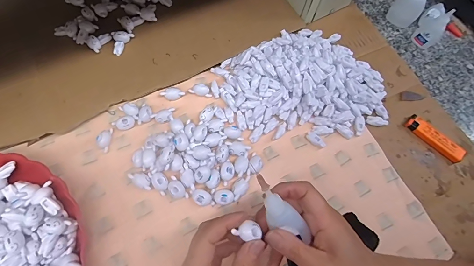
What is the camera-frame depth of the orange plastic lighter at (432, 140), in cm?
41.4
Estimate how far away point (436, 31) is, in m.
0.466
